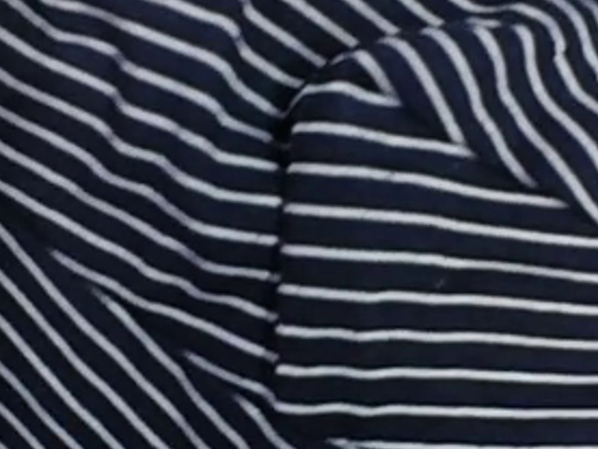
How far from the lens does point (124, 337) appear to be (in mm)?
134

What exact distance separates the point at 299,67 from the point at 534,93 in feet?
0.143

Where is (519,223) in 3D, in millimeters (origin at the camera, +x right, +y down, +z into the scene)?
(39, 0, 126)

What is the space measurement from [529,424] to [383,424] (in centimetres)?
2.6

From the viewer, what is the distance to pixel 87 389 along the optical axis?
135 millimetres

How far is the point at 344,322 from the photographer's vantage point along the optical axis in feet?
0.417

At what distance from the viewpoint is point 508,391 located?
12.3 cm

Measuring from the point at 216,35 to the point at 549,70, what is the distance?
2.44 inches

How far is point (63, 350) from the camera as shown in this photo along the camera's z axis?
136 millimetres

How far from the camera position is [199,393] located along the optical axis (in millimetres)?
131

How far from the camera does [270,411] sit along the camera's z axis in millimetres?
128

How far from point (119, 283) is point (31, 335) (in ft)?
0.072

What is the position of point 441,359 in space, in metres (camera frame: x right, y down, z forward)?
(0.025, 0.023, 0.125)

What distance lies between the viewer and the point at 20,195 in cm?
13.9

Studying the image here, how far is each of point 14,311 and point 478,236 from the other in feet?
0.295

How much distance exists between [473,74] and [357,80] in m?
0.021

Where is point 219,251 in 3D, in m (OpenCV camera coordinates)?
(-0.014, 0.005, 0.132)

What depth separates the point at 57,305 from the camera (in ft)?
0.449
